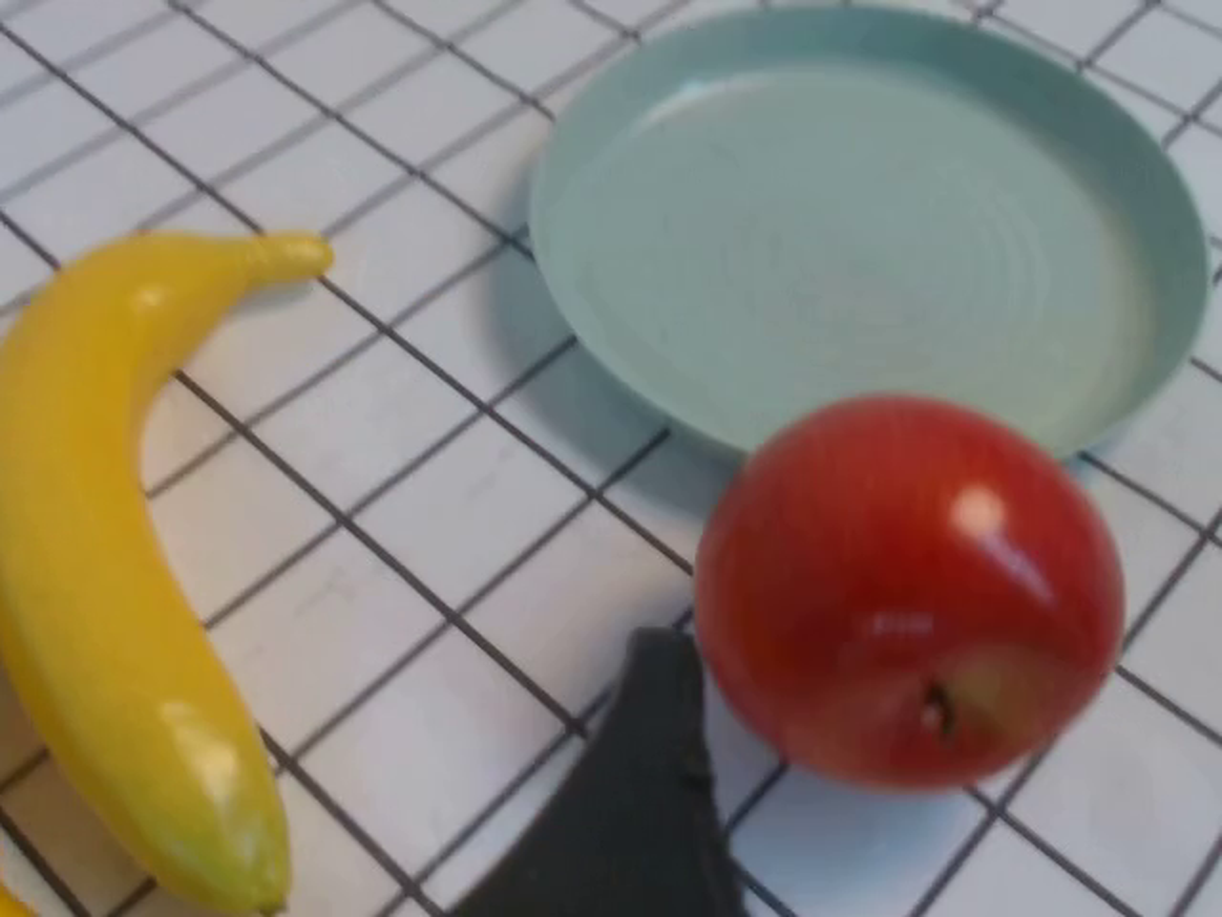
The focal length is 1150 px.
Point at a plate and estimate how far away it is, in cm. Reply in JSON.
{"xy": [799, 209], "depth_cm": 32.8}
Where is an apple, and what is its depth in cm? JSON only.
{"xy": [909, 587], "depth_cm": 18.3}
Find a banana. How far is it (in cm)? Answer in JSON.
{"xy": [125, 688], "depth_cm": 21.7}
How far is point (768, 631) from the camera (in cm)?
19.3
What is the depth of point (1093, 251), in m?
0.321
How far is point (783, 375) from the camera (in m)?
0.295
